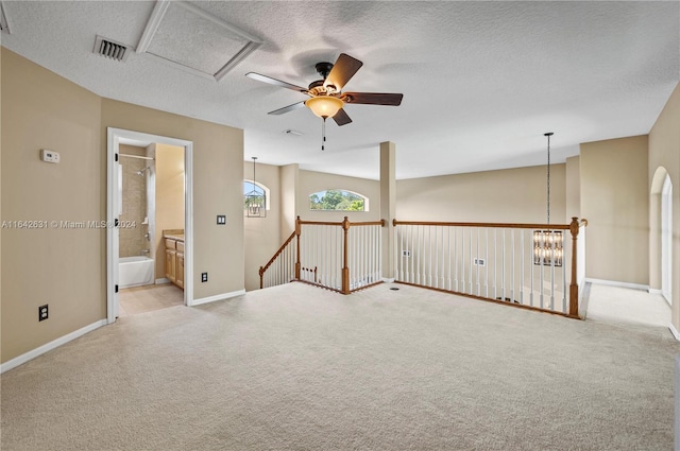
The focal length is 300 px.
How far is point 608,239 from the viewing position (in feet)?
16.3

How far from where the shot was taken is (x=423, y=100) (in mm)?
3303

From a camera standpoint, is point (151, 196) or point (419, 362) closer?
point (419, 362)

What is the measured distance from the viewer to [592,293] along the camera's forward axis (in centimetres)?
447

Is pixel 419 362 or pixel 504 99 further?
pixel 504 99

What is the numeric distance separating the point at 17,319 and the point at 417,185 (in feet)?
29.9

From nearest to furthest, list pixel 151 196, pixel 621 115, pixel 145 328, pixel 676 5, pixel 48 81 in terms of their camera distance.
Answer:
pixel 676 5, pixel 48 81, pixel 145 328, pixel 621 115, pixel 151 196

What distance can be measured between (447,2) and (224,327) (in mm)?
3323

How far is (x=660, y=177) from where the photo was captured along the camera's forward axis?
4117mm

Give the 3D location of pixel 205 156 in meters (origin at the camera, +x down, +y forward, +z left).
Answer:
(-0.93, 4.05, 1.81)

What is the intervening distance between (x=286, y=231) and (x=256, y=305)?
379 cm

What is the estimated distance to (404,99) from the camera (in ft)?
10.7

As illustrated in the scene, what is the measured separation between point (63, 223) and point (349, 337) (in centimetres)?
288

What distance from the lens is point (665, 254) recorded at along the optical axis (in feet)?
13.9

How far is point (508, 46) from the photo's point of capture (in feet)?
7.42

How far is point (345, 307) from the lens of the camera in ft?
12.4

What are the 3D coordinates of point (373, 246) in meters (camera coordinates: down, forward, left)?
(0.36, 5.11, -0.57)

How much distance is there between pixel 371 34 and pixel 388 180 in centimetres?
312

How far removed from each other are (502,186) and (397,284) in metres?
4.88

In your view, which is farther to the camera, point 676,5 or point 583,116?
point 583,116

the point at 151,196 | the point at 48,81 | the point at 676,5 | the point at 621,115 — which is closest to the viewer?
the point at 676,5

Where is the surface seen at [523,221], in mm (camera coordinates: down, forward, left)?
(-108, 7633, -4652)

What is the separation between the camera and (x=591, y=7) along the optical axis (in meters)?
1.85
